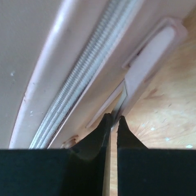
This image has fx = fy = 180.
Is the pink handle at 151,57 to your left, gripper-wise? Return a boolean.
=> false
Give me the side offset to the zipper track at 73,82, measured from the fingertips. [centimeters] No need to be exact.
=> About 3 cm left, I think.
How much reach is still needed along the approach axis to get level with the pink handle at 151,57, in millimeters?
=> 15 mm more.
